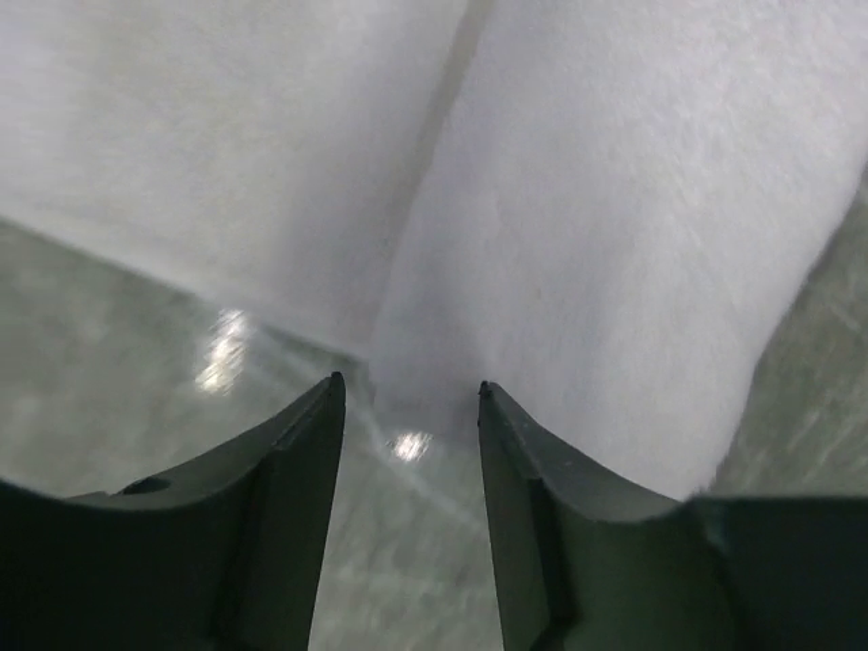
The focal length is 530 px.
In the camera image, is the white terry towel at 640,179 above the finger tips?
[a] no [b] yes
b
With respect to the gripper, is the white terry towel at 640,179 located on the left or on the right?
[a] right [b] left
a
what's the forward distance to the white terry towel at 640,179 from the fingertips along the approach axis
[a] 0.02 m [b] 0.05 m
b
